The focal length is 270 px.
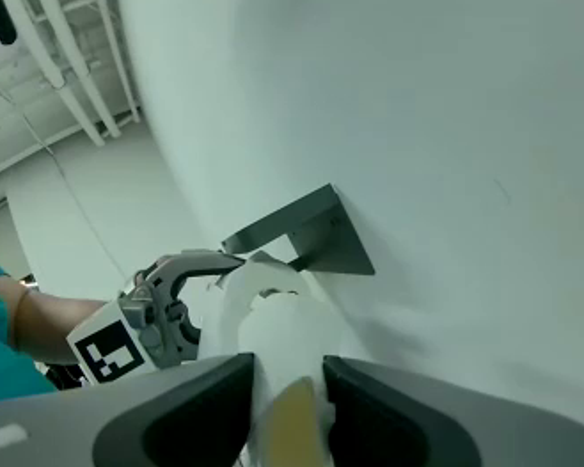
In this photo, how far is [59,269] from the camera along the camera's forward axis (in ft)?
6.24

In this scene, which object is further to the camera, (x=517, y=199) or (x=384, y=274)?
(x=384, y=274)

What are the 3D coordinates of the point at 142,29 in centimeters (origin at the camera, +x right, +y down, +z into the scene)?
(-52.9, -71.1, 73.2)

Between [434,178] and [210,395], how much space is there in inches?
6.32

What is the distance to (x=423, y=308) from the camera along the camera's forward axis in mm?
213

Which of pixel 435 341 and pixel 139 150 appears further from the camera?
pixel 139 150

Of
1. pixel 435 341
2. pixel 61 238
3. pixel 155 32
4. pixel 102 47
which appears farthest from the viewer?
pixel 61 238

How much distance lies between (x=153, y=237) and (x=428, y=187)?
234.3 centimetres

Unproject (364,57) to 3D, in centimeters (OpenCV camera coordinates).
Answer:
(4.6, -11.3, 15.0)

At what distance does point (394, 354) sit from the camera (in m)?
0.29

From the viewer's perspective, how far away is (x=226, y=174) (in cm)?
58.0

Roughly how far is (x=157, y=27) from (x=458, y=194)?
0.81 m

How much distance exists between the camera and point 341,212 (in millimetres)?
251

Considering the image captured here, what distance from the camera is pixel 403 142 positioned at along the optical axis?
15.9cm

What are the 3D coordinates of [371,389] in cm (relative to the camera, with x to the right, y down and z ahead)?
(2.5, 4.9, 7.6)

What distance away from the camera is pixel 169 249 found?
7.059 ft

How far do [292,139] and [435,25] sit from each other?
7.28 inches

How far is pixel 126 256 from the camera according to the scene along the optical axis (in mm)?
2063

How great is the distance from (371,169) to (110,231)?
2.46 meters

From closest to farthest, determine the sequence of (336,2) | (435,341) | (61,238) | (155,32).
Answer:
(336,2), (435,341), (155,32), (61,238)

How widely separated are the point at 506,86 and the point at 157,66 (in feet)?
3.26

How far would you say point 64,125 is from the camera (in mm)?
1826

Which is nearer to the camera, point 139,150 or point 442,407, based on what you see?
point 442,407
